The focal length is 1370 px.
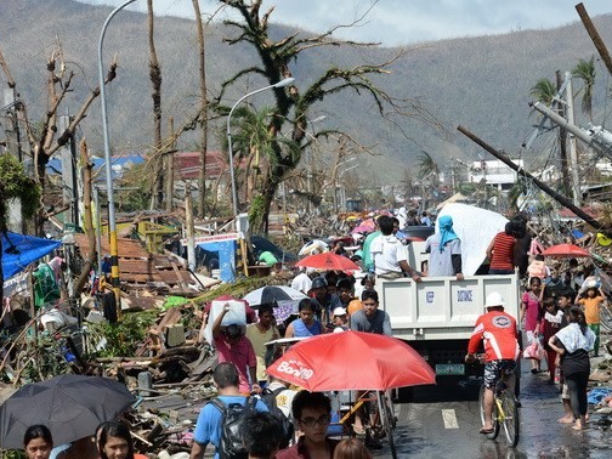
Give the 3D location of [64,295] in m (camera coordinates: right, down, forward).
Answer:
(-4.35, 1.19, 24.69)

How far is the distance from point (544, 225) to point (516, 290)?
28.5 metres

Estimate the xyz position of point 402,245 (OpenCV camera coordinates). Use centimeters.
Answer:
(130, 22, 1833)

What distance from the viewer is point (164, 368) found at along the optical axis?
68.0 ft

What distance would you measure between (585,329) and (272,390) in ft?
16.3

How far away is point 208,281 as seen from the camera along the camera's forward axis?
1492 inches

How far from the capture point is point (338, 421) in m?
13.0

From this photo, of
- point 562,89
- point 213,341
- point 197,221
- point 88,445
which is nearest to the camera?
point 88,445

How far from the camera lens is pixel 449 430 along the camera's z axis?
1547 cm

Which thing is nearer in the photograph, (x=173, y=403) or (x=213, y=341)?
(x=213, y=341)

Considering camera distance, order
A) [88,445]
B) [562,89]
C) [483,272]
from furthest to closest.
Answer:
[562,89] > [483,272] > [88,445]

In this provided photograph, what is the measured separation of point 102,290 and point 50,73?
520cm

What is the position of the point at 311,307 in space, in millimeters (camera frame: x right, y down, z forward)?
(61, 871, 15187)

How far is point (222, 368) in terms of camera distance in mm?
9434

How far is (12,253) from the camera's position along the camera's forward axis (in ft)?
64.2

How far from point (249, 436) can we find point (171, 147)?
38.3 m

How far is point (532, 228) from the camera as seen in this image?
42982 mm

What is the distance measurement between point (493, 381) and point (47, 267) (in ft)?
42.2

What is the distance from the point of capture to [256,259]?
43.4 m

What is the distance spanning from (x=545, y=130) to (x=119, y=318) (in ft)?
49.1

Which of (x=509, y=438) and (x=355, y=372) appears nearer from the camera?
(x=355, y=372)

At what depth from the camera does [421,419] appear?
646 inches
